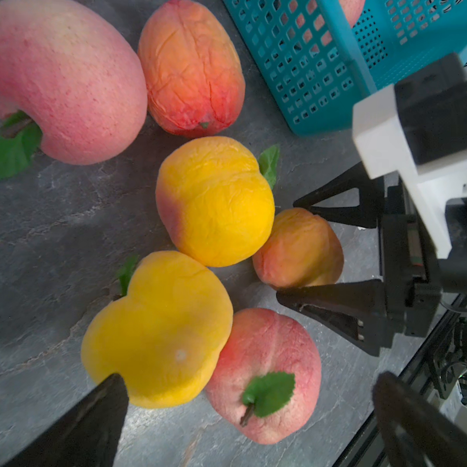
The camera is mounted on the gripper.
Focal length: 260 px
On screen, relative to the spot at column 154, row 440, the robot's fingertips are higher.
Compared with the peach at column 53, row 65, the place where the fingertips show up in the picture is lower.
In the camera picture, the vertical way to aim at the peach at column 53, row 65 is up.
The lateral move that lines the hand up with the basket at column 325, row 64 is 56 mm right.
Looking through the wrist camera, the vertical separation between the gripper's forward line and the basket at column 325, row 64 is 107 mm up.
